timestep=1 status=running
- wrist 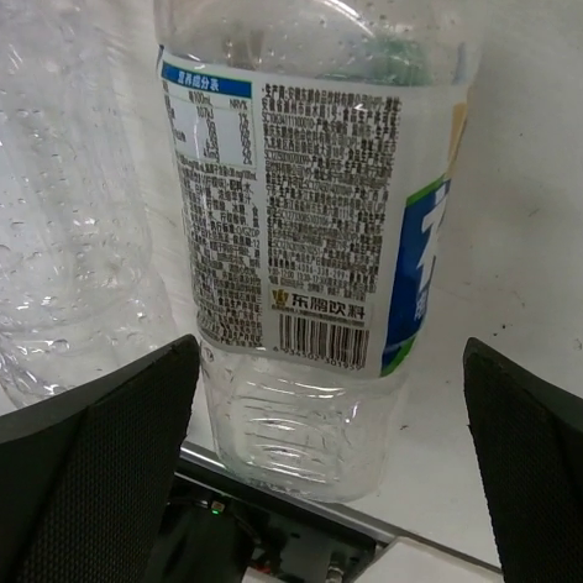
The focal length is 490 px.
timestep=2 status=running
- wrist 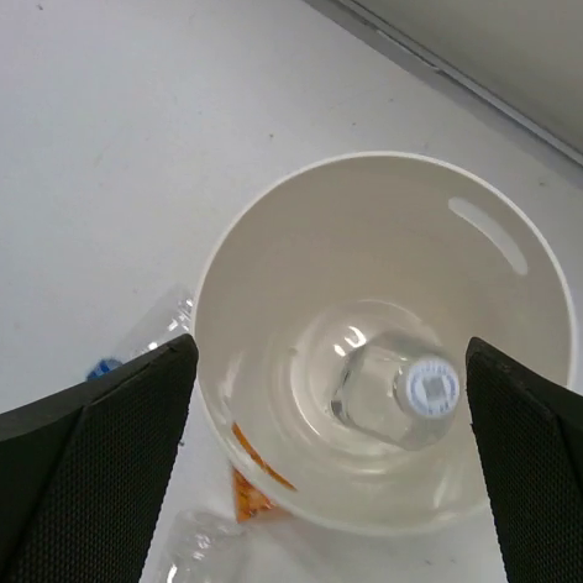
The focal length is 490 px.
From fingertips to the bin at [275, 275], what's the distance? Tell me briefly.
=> 16.6 cm.
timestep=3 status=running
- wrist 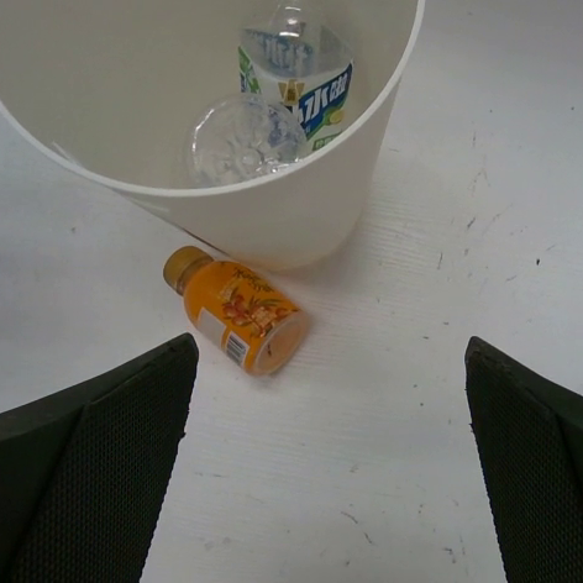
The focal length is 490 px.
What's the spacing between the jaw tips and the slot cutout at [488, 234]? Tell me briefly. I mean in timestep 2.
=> 19.0 cm away.
